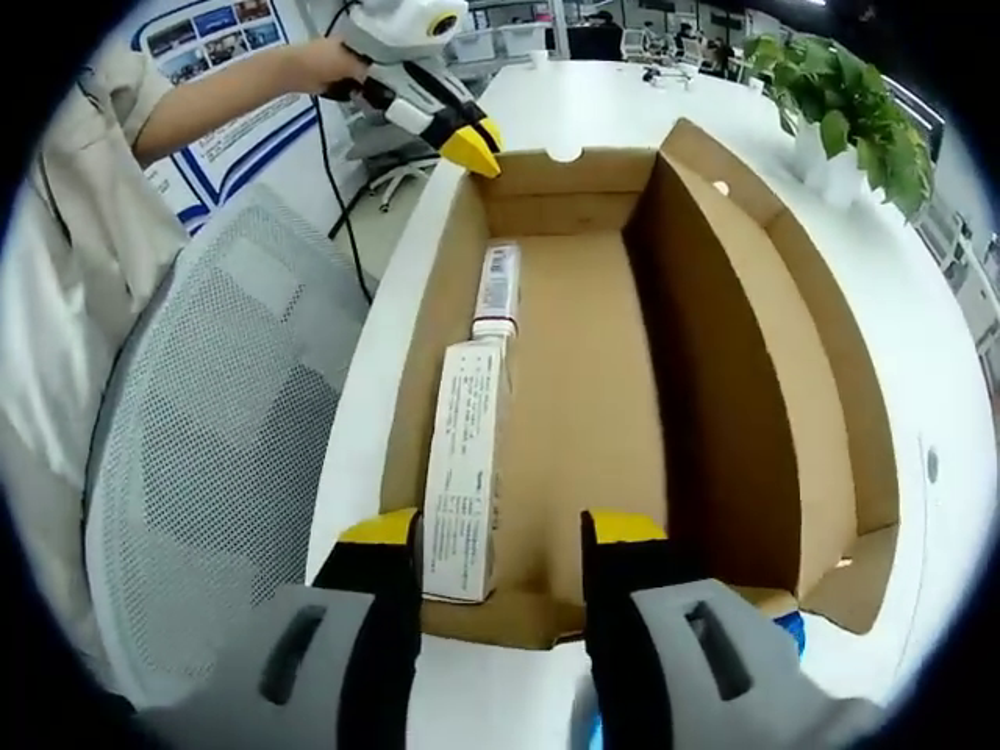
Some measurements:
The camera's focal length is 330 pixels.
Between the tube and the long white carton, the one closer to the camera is the long white carton.
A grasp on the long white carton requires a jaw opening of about 29 mm.
